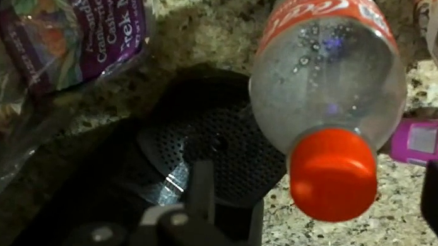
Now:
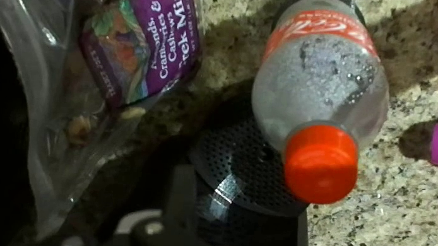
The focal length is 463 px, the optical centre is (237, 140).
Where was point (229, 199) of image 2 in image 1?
[181, 188]
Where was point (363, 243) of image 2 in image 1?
[320, 235]
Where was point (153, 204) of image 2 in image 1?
[92, 195]
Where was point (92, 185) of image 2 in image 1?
[39, 165]
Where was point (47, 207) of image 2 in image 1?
out of view
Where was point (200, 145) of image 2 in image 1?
[150, 131]
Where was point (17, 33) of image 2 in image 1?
out of view
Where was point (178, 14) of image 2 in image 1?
out of view
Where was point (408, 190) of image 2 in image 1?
hidden
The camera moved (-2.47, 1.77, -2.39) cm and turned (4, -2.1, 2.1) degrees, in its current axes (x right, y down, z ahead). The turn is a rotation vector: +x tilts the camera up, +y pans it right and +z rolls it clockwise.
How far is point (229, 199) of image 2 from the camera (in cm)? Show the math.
In image 1: (181, 188)
Lens distortion: small
Corrected for the turn = (181, 188) rotated by (-4, 2.1, -2.1) degrees = (200, 222)
Disparity in x = 200 − 229 = -29 px
Pixels from centre = 200 − 237 = -37 px
Depth = (focal length × move right − pixels from centre × move ahead) ÷ disparity = (463 × (-2.47) − (-37) × (-2.39)) ÷ (-29) = (-1143.61 − 88.43) ÷ (-29) = -1232.04 ÷ (-29) = 42.5 cm
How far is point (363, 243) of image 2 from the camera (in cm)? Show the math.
In image 1: (320, 235)
Lens distortion: small
Corrected for the turn = (320, 235) rotated by (-4, 2.1, -2.1) degrees = (343, 267)
Disparity in y = 267 − 243 = 24 px
Pixels from centre = 267 − 140 = 127 px
Depth = (focal length × move down − pixels from centre × move ahead) ÷ disparity = (463 × 1.77 − 127 × (-2.39)) ÷ 24 = (819.51 − (-303.53)) ÷ 24 = 1123.04 ÷ 24 = 46.8 cm
